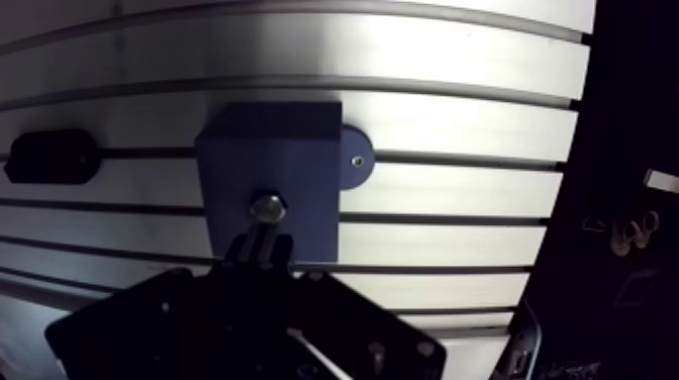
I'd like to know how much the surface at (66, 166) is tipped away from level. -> 13 degrees
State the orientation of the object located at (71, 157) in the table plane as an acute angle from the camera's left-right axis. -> 5 degrees
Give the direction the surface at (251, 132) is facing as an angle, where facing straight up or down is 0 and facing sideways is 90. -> 89 degrees
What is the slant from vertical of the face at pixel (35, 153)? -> 60 degrees
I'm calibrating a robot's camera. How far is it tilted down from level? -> 62 degrees
